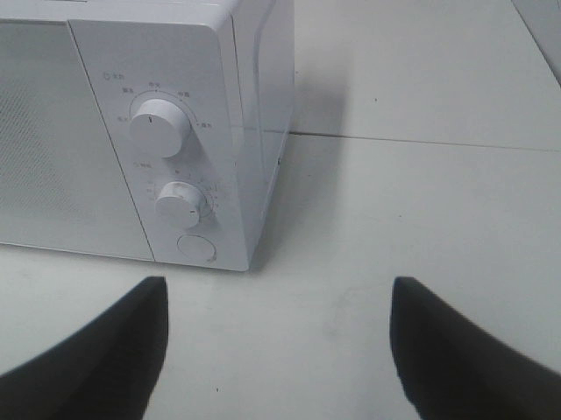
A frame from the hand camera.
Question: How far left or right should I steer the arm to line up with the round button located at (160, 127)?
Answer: To line the gripper up with the round button located at (160, 127), it needs to move 7.4 centimeters left.

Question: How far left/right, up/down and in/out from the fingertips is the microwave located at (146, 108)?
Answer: Getting the fingertips onto the microwave located at (146, 108) requires moving 8.3 centimeters left, 2.2 centimeters up and 18.7 centimeters forward.

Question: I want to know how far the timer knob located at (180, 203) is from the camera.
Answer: From the viewpoint of this photo, the timer knob located at (180, 203) is 33.3 centimeters away.

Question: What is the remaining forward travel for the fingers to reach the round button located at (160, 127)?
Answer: Counting only the direction the gripper points, the round button located at (160, 127) is ahead of the jaw tips by 18.3 centimeters.

